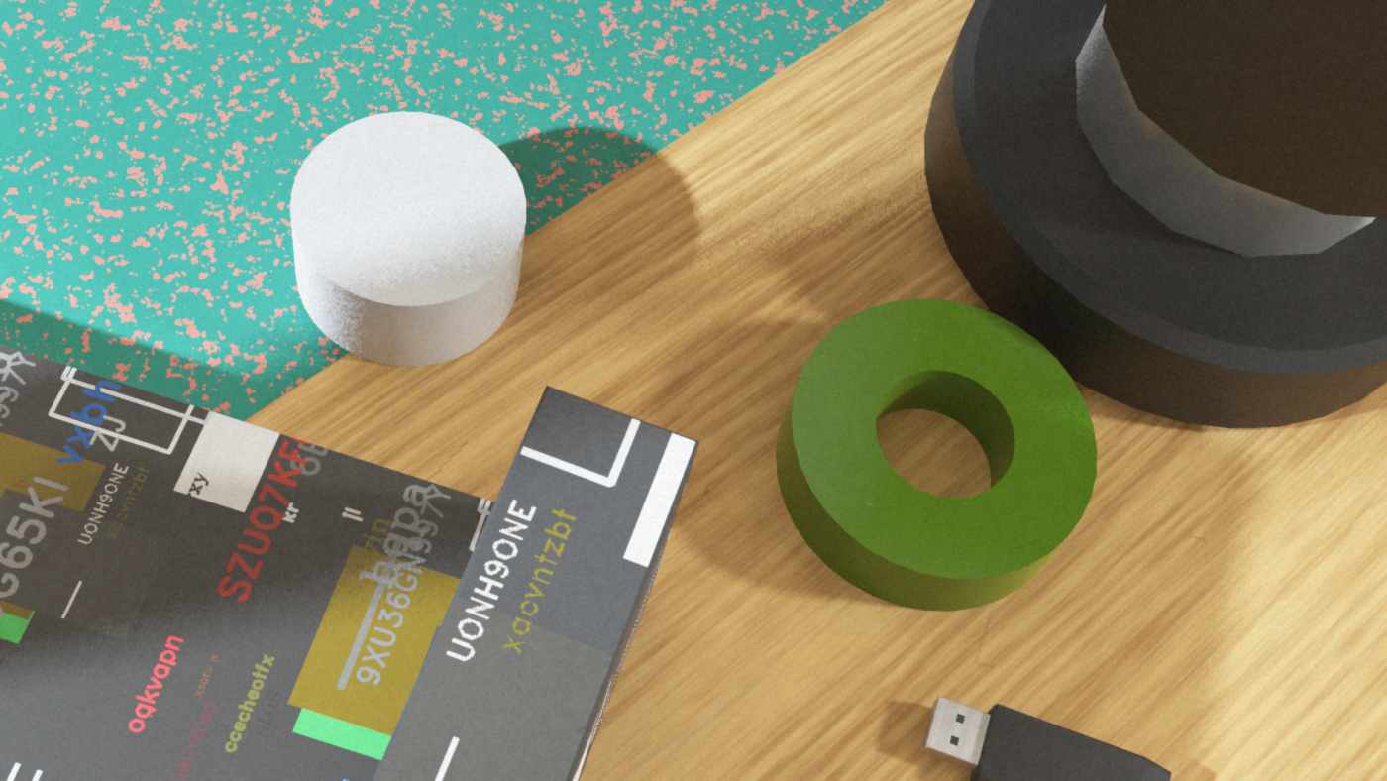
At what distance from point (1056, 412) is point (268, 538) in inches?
6.93

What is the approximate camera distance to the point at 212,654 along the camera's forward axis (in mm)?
351

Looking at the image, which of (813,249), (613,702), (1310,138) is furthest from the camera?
(813,249)

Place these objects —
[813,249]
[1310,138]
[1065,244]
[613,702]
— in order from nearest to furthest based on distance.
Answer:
[1310,138], [613,702], [1065,244], [813,249]

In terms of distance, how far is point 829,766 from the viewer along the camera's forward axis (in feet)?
1.253

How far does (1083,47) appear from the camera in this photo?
1.424ft

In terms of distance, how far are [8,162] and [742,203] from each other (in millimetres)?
175

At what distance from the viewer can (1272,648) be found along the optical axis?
410 mm

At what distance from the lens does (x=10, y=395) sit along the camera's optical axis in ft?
1.216

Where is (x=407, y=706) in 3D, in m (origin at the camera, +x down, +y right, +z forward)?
(0.052, -0.047, 0.295)

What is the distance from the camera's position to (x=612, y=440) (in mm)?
323

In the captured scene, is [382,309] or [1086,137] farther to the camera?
[1086,137]

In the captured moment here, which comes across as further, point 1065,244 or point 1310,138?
point 1065,244

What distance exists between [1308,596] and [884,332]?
0.382 ft

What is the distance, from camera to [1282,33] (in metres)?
0.336

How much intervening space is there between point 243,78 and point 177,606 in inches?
5.87

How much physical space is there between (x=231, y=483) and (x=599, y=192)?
123 mm

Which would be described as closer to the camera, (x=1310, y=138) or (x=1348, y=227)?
(x=1310, y=138)

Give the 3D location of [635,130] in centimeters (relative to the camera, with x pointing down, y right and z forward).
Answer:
(-6.5, -1.5, 45.4)

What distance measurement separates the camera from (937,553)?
0.388m

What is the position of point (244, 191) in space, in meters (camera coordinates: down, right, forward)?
(-0.047, -0.107, 0.429)

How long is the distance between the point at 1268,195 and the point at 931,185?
0.085m

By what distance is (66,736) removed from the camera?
340mm
